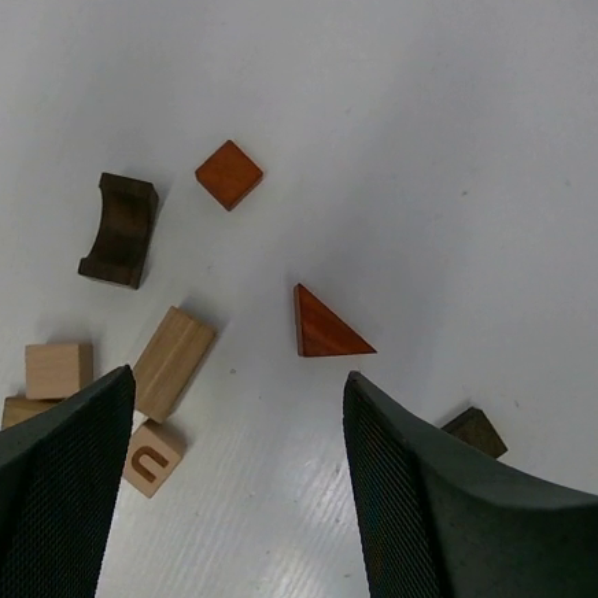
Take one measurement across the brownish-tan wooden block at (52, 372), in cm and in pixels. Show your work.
True span ≈ 3.6 cm
Endpoints: (26, 372), (92, 372)
Span in pixels = 92 − 26 = 66 px
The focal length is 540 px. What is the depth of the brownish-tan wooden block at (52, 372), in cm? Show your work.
Depth = focal length × true span ÷ span in pixels = 540 × 3.6 ÷ 66 = 29.5 cm
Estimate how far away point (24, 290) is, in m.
0.324
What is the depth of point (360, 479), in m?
0.126
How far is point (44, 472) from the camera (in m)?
0.090
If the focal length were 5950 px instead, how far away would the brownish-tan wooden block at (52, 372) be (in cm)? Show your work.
Depth = focal length × true span ÷ span in pixels = 5950 × 3.6 ÷ 66 = 324.5 cm
